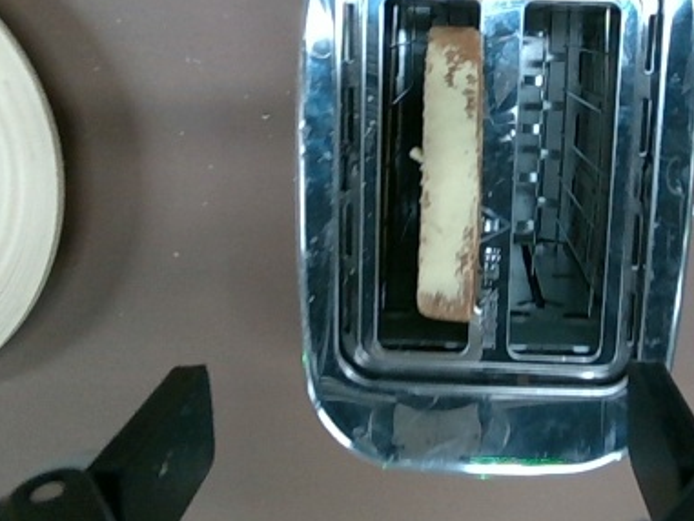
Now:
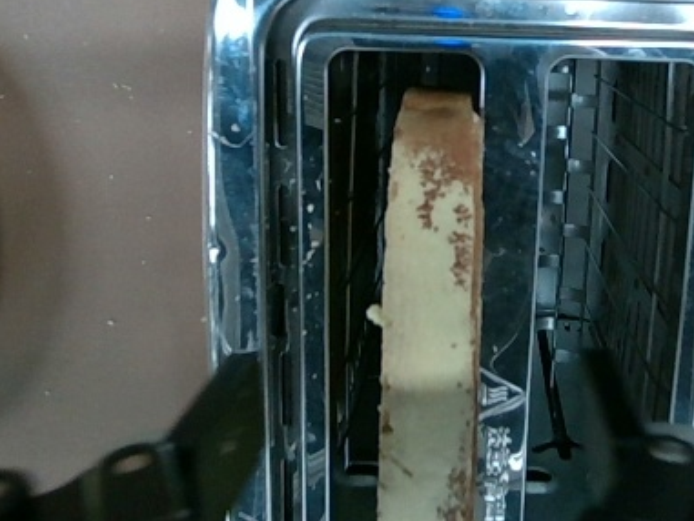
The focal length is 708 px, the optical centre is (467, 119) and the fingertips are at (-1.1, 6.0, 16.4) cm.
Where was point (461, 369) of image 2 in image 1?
[471, 165]
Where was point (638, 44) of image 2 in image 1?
out of view
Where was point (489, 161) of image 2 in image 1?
[486, 67]
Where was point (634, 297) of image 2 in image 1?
[594, 200]
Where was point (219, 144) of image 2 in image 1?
[310, 57]
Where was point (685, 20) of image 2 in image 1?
out of view
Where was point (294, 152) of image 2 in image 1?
[359, 62]
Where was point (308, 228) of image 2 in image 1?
[368, 113]
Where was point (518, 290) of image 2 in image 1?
[505, 153]
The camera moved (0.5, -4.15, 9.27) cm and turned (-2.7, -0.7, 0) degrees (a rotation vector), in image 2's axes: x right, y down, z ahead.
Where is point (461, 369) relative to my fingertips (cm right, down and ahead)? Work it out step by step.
In image 1: (471, 165)
Lens distortion: small
Corrected for the turn = (471, 165) rotated by (2.7, 0.7, 0) degrees = (480, 132)
Disparity in y = 132 - 369 = -237 px
Pixels from centre = 132 - 119 = 13 px
Depth = (focal length * move down - pixels from centre * move ahead) / disparity = (708 * (-4.15) - 13 * 9.27) / (-237) = (-2938.2 - 120.51) / (-237) = -3058.71 / (-237) = 12.9 cm
Right of the camera = (x - centre x) * depth / focal length = (461 - 467) * 12.9 / 708 = -0.1 cm
Down from the camera = (y - centre y) * depth / focal length = (369 - 119) * 12.9 / 708 = 4.6 cm
Offset = (right, down, depth) - fingertips = (-0.1, 4.6, 12.9) - (-1.1, 6.0, 16.4) = (1.0, -1.4, -3.5) cm
Between the fingers? maybe
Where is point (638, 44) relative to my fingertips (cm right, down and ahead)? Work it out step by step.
In image 1: out of view, so can't triangulate
Depth: about 16.6 cm
Right of the camera = (x - centre x) * depth / focal length = (638 - 467) * 16.6 / 708 = 4.0 cm
Down from the camera = (y - centre y) * depth / focal length = (44 - 119) * 16.6 / 708 = -1.8 cm
Offset = (right, down, depth) - fingertips = (4.0, -1.8, 16.6) - (-1.1, 6.0, 16.4) = (5.1, -7.8, 0.2) cm
Between the fingers? no
